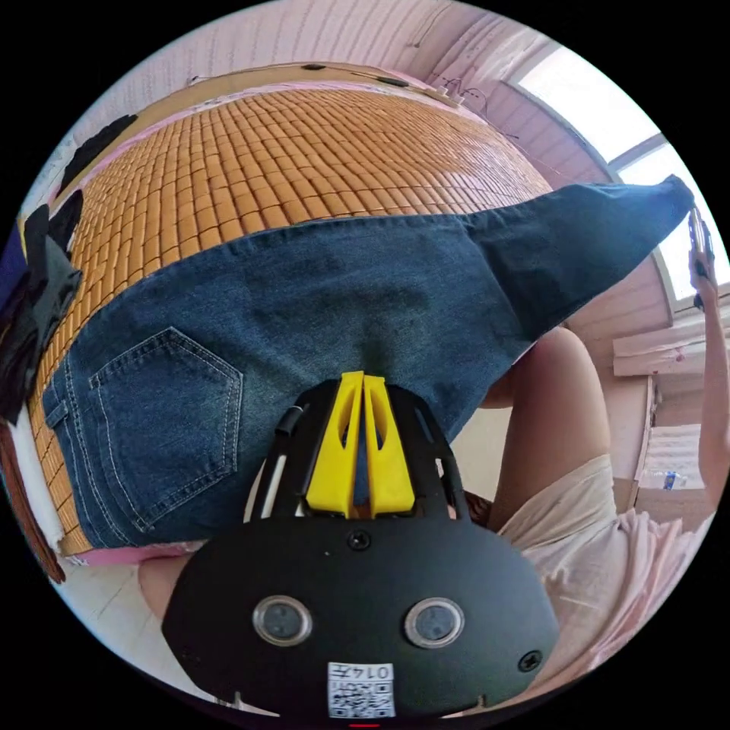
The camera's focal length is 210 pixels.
> Who is nearer to the camera, the spot at [471, 428] or the spot at [334, 199]?
I'd say the spot at [334, 199].
> What's the distance to the spot at [433, 498] from the camera position?
The spot at [433, 498] sits about 6.1 cm away.
> Along the optical axis, what's the offset from the spot at [310, 490] to the spot at [263, 218]?
About 13.8 cm.
> What's the range from the camera to the spot at [411, 509]?
About 6.1 cm from the camera.
> Distance of the spot at [518, 420] from the lens?
The spot at [518, 420] sits about 34.5 cm away.
> If I drew a straight line from the spot at [263, 218] to the spot at [518, 420], how long would it be?
~52.0 cm
